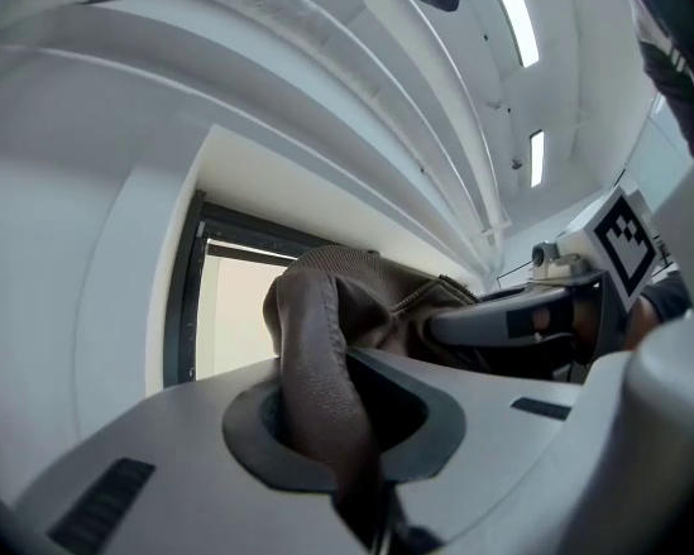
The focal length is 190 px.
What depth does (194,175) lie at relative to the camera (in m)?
0.306

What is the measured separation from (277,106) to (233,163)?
257mm

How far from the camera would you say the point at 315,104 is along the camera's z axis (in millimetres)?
459

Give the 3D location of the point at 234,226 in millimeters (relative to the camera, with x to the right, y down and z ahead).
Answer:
(-355, -156, 533)

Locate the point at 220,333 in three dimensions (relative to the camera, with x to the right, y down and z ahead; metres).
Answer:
(-0.360, 0.167, 0.480)

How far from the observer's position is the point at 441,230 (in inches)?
54.86

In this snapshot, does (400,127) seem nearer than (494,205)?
Yes

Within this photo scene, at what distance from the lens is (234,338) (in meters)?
0.506

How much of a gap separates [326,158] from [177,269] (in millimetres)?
585

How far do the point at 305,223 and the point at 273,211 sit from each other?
134 mm

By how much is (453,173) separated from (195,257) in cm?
109.8

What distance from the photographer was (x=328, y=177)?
0.533 m

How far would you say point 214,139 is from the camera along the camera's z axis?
31.3 cm

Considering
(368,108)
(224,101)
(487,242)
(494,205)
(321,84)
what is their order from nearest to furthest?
(224,101) → (321,84) → (368,108) → (494,205) → (487,242)

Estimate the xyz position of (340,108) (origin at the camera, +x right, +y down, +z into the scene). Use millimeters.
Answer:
(-14, -548, 486)

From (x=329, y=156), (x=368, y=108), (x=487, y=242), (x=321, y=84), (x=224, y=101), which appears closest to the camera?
(x=224, y=101)

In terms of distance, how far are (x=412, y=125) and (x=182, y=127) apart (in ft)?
2.216

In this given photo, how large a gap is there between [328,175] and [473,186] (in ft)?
9.698

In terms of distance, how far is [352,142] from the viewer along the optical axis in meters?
0.617

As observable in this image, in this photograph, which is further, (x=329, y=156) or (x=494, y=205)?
(x=494, y=205)

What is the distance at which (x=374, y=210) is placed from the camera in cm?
68.4

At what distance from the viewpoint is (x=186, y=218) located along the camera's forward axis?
0.411 metres

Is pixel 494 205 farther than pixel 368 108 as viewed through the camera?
Yes
